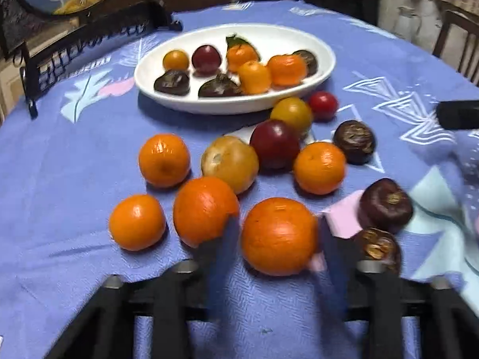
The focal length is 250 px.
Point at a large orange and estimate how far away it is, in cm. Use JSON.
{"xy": [279, 236], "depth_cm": 11.8}
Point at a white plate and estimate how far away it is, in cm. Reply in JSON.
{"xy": [320, 58], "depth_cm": 30.5}
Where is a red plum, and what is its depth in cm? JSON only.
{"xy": [206, 59], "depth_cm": 27.6}
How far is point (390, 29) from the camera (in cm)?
141.7
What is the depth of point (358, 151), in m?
0.196
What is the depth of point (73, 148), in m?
0.209
